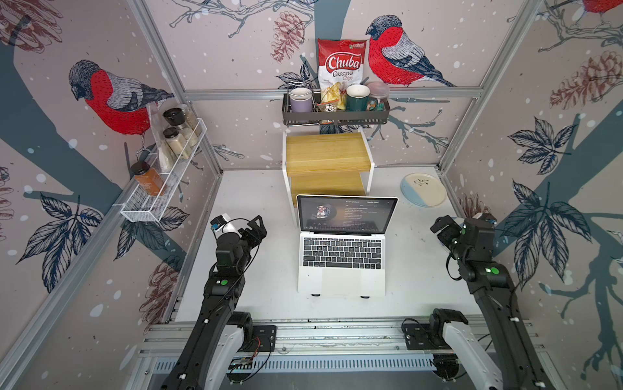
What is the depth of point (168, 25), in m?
0.783
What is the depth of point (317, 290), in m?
0.826
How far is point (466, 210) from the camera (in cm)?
109.6
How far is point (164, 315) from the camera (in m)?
0.838
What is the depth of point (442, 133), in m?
1.160
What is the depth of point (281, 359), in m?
0.715
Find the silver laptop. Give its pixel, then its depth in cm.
(342, 239), 84.1 cm
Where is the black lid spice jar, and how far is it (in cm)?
(176, 116), 79.2 cm
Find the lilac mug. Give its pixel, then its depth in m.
(301, 98), 0.822 m
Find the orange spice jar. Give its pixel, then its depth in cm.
(144, 175), 65.8 cm
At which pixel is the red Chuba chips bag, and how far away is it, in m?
(341, 62), 0.795 m
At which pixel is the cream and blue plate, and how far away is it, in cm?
(422, 189), 113.6 cm
